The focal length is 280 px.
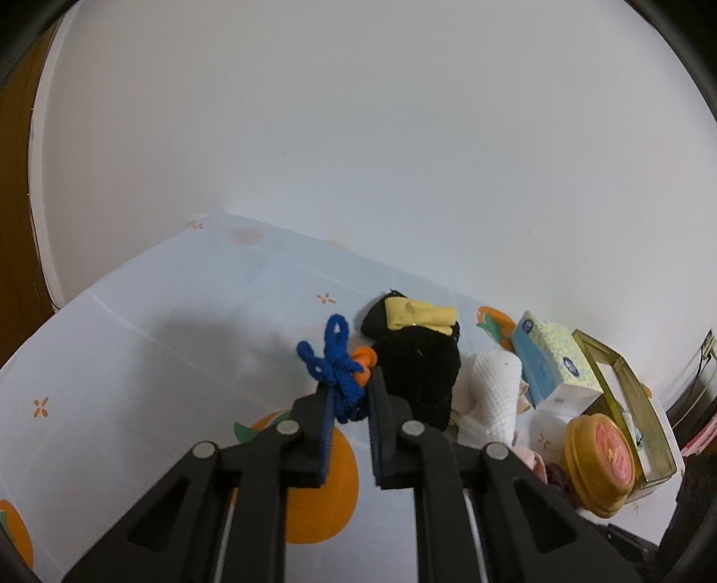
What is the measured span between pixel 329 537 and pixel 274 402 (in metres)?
0.101

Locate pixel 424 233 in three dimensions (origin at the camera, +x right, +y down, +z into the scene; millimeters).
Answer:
(107, -96, 388)

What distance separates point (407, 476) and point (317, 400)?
45 millimetres

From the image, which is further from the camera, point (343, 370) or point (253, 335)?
point (253, 335)

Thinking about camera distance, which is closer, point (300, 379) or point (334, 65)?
point (300, 379)

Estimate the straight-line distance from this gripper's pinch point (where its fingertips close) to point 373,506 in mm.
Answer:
93

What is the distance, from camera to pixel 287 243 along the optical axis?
1.282 feet

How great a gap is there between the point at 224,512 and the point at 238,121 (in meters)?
0.470

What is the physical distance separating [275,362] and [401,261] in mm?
270

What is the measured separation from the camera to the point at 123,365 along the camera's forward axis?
0.156 metres

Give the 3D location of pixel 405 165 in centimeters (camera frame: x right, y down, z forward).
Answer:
(7.5, -18.2, 34.4)

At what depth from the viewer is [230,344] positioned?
213 millimetres

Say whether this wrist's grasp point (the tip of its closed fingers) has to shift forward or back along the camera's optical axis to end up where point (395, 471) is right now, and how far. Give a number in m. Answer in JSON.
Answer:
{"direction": "back", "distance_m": 0.067}

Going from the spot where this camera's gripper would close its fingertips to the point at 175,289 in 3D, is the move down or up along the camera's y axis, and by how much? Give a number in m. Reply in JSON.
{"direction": "up", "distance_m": 0.045}

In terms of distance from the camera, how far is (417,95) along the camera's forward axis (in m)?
0.286

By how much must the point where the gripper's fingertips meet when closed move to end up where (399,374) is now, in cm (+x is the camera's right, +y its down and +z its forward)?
(3.4, 1.7, 5.5)

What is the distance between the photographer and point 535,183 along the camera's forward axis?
304mm

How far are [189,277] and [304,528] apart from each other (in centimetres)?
25.9

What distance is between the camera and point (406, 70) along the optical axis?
269 mm

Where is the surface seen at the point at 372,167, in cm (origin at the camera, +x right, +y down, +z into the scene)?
(3.0, -18.3, 35.6)

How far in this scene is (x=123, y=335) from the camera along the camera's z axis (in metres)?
0.176

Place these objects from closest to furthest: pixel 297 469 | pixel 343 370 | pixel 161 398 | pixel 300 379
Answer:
1. pixel 297 469
2. pixel 343 370
3. pixel 161 398
4. pixel 300 379

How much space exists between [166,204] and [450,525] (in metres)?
0.615

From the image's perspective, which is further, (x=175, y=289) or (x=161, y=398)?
(x=175, y=289)

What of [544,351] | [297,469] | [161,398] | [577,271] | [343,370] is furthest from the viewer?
[577,271]

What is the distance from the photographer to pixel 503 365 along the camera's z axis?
209 millimetres

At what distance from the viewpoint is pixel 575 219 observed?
30.7 cm
